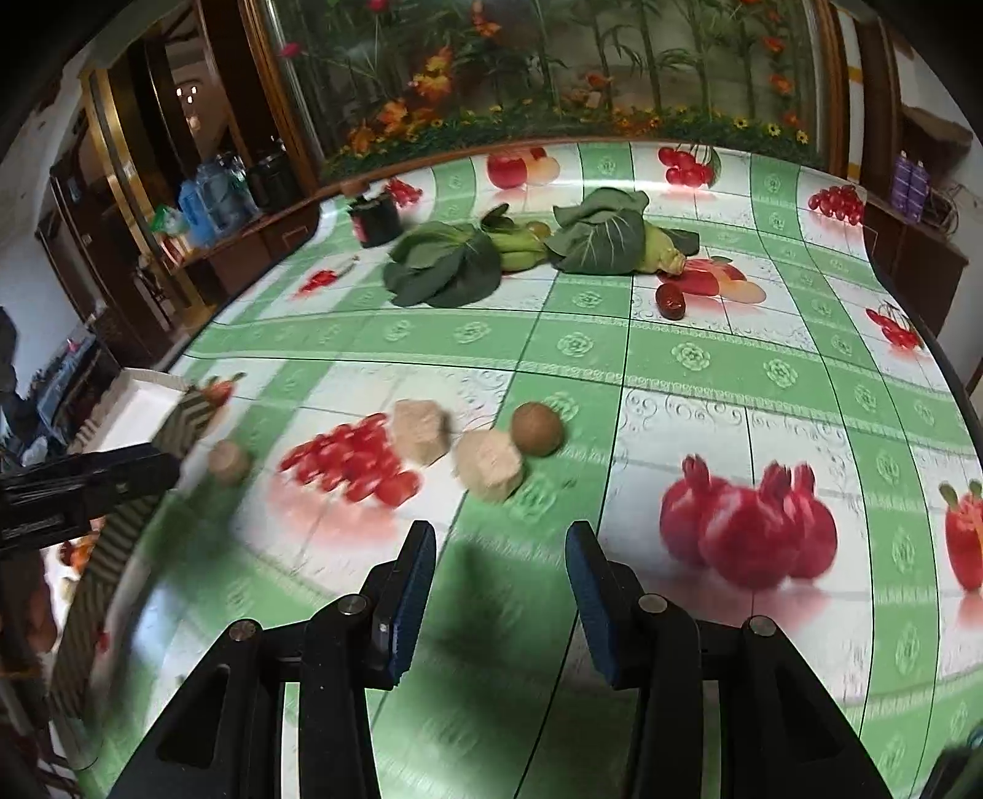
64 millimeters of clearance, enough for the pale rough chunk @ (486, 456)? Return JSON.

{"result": true}

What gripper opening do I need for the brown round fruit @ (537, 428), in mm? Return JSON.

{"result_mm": 23}

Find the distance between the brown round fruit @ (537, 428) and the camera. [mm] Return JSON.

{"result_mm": 158}

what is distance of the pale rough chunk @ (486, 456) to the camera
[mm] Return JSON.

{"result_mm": 155}

